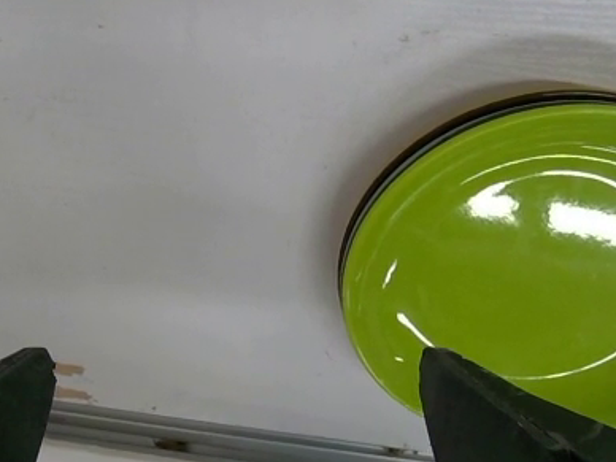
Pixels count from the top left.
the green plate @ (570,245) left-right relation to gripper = right
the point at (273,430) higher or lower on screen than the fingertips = lower
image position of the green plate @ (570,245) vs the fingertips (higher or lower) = higher
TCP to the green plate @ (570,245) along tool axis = 0.084 meters
